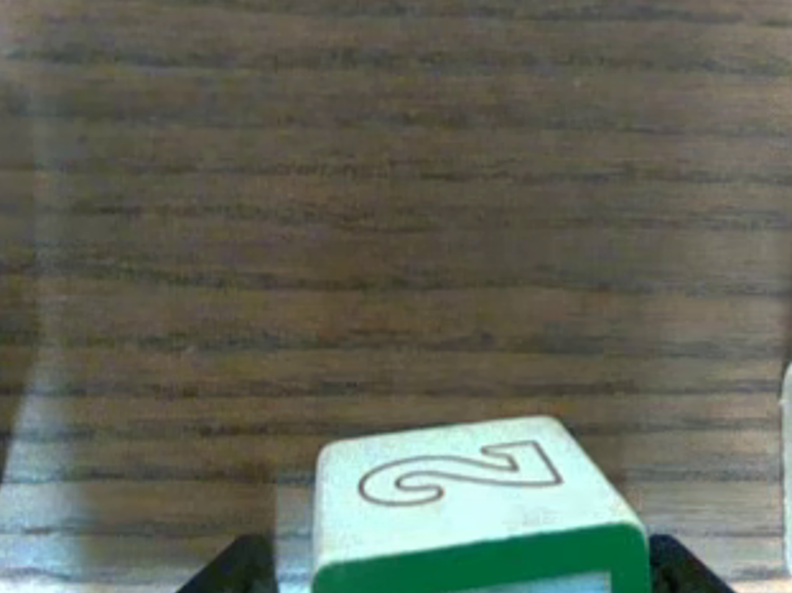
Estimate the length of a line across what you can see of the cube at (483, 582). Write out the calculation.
Physical span ≈ 2.9 cm
Endpoints: (314, 582), (648, 582)
Apparent span = 648 - 314 = 334 px
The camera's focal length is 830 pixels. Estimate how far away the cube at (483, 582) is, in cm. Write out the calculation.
Distance from the camera = focal length * physical span / apparent span = 830 * 2.9 / 334 = 7.2 cm
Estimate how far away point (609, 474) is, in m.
0.105
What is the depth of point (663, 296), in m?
0.103
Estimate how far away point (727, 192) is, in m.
0.102
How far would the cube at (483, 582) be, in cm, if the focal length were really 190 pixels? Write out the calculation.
Distance from the camera = focal length * physical span / apparent span = 190 * 2.9 / 334 = 1.6 cm
